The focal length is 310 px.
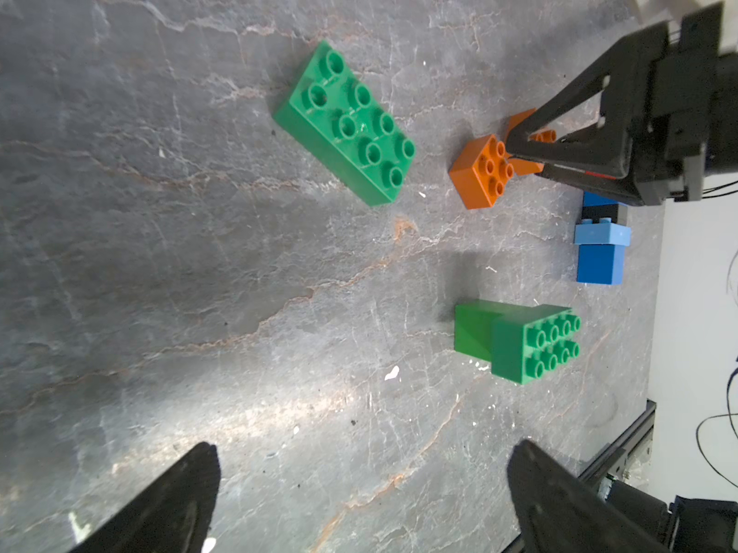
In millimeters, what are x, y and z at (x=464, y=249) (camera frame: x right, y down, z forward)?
(68, -18, 223)

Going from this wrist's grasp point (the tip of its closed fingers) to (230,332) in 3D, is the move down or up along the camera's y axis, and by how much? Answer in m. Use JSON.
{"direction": "up", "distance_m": 0.029}

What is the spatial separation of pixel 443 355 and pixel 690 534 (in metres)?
0.389

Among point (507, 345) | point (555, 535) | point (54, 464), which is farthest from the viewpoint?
point (507, 345)

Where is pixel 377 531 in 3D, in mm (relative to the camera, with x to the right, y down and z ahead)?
(5, 147, 189)

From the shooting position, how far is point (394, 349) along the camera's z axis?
0.187 m

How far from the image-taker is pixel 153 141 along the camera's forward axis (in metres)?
0.109

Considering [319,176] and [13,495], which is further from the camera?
[319,176]

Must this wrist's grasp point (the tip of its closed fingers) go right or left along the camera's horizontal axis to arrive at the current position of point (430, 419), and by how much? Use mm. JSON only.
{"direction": "right", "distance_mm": 44}

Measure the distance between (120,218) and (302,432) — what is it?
0.116 m

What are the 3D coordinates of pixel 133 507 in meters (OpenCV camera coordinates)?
(-0.052, 0.048, 0.066)

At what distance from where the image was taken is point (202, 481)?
8.5 centimetres

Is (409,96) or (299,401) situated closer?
(299,401)

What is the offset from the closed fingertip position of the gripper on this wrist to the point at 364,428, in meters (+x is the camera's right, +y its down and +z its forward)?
(-0.001, 0.031, 0.083)

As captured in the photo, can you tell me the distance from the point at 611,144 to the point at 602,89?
0.043m

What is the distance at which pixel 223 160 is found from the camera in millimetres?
124

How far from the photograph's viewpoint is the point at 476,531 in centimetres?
25.8

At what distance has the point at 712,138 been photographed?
0.532 feet

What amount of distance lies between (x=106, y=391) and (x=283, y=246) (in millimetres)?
82

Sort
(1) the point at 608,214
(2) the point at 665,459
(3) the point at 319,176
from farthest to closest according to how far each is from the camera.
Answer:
(2) the point at 665,459, (1) the point at 608,214, (3) the point at 319,176

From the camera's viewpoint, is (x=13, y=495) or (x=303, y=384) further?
(x=303, y=384)

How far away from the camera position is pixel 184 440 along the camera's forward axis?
121mm

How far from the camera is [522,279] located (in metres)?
0.276

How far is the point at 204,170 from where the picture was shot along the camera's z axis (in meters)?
0.120

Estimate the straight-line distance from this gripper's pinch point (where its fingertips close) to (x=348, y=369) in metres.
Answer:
0.074

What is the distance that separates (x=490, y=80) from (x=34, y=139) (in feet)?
0.821
